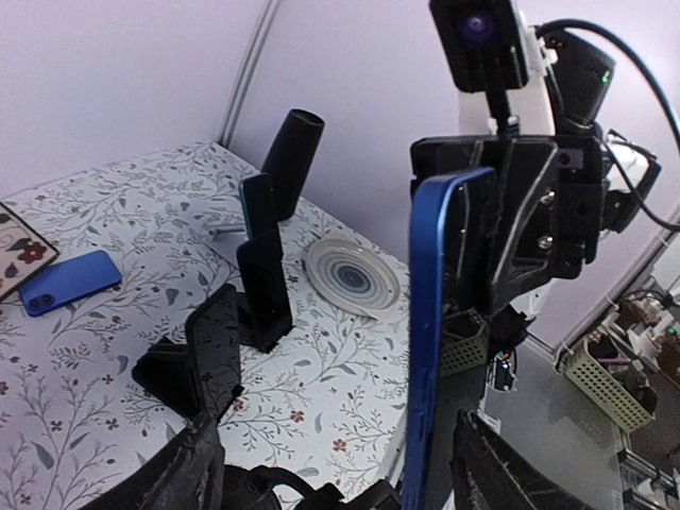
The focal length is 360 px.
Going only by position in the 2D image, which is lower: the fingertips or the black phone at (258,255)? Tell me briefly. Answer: The fingertips are lower in the 2D image.
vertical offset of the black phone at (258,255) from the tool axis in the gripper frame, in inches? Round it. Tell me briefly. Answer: Go 4 inches down.
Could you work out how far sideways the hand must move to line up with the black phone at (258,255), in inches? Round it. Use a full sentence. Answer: The horizontal offset in the image from the tool tip to the black phone at (258,255) is 4 inches to the left.
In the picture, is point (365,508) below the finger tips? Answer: Yes.
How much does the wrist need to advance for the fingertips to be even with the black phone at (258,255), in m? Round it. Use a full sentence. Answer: In the pointing direction, the distance still to close between the jaws and the black phone at (258,255) is 0.32 metres.
